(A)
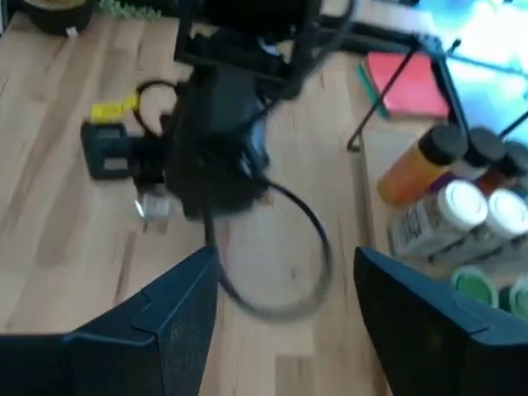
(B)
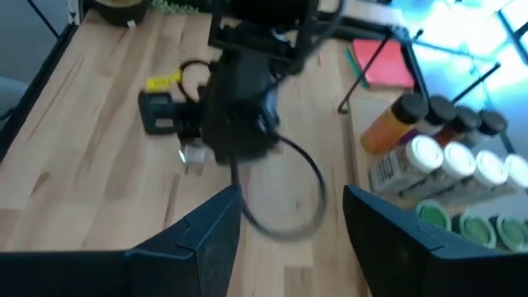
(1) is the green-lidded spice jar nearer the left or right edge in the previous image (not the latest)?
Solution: right
